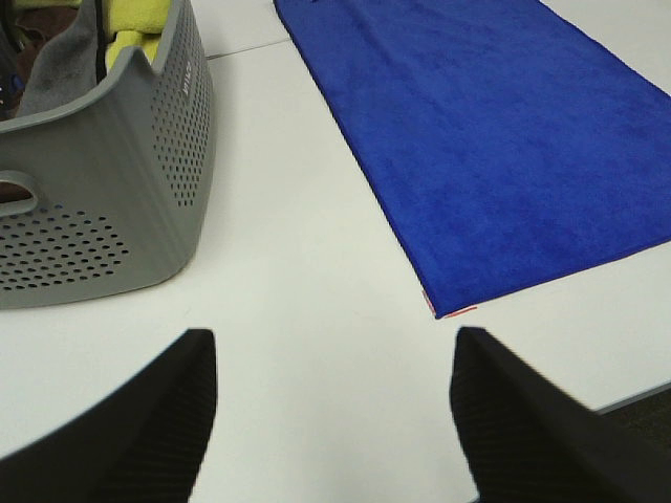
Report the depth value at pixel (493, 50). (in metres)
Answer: 0.630 metres.
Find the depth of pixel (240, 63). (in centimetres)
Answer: 67.0 centimetres.
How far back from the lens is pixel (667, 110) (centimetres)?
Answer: 53.5 centimetres.
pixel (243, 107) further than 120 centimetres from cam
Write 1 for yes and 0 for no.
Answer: 0
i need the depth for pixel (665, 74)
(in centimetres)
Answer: 57.4 centimetres.
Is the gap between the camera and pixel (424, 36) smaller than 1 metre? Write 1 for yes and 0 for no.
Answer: 1
